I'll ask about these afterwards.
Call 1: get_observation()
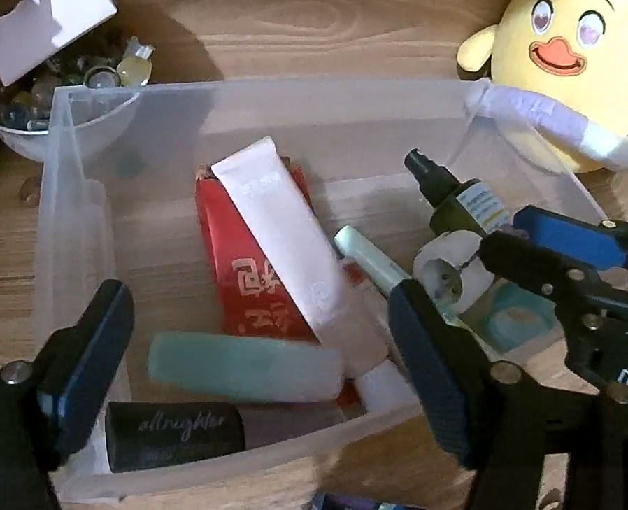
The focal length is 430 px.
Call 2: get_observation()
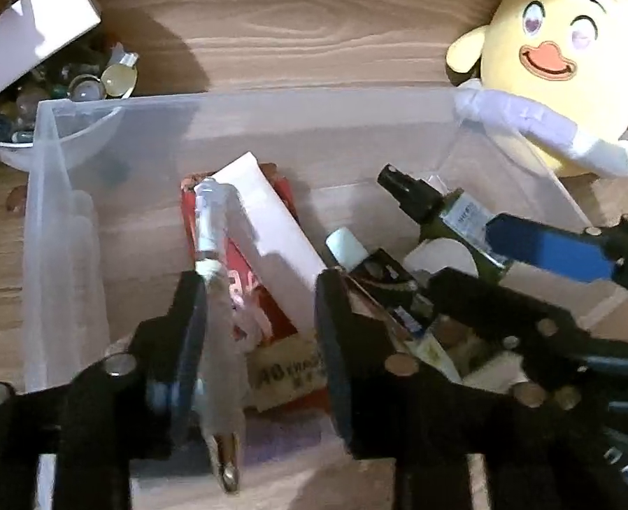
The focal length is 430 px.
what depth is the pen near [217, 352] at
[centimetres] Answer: 12.2 cm
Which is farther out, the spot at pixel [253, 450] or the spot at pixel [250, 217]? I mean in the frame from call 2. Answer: the spot at pixel [250, 217]
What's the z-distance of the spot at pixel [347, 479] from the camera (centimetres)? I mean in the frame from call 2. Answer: 17.6 cm
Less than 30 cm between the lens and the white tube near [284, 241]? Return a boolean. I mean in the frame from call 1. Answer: true
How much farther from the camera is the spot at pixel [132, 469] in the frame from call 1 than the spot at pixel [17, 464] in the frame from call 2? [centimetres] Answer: 5.9 cm
